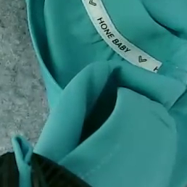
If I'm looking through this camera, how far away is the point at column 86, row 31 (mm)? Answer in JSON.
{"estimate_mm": 183}
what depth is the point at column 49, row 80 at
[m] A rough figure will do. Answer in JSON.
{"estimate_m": 0.18}
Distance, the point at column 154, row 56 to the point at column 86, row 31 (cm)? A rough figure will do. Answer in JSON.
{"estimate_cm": 4}
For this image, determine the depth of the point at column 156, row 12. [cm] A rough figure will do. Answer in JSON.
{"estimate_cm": 18}
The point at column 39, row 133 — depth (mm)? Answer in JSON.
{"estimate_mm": 217}
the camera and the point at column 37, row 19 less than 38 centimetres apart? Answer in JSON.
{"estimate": true}
